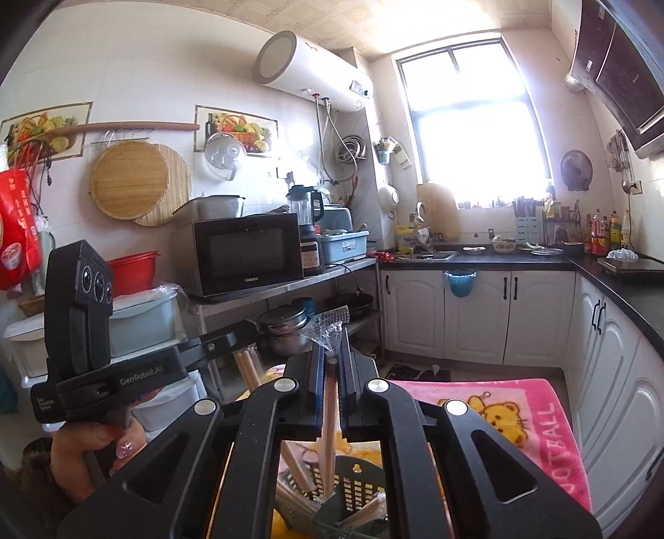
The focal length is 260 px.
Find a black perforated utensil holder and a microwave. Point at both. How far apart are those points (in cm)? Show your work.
Black perforated utensil holder: pixel (361, 485), depth ≈ 22.8 cm
Microwave: pixel (249, 253), depth ≈ 87.1 cm
Offset in the image plane ≈ 46.0 cm
Depth offset = 87.1 - 22.8 = 64.3 cm
Distance = √(offset in the image plane² + depth offset²) = √(46.0² + 64.3²) = 79.1 cm
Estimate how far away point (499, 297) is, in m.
1.185
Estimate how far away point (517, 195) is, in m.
1.472
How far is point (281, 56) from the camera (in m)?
1.076
